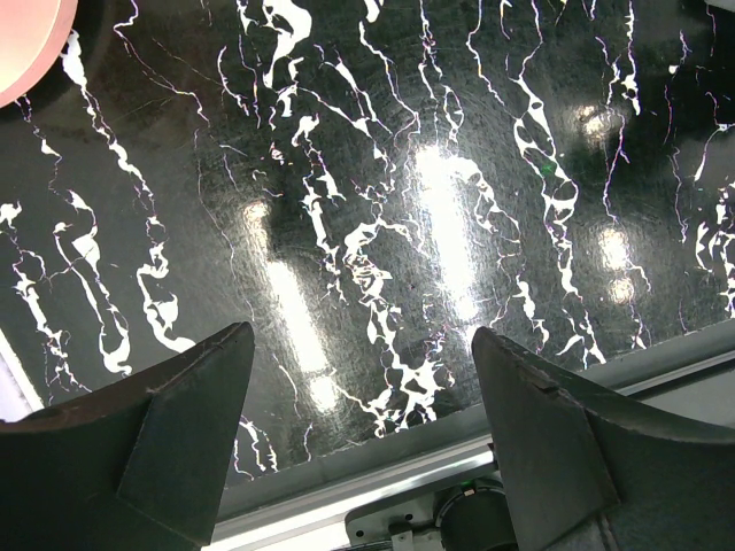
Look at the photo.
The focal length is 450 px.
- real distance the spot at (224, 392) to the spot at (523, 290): 25 centimeters
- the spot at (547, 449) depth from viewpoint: 9 centimeters
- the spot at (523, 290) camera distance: 32 centimeters
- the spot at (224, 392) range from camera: 12 centimeters
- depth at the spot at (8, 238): 27 centimeters
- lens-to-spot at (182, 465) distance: 9 centimeters
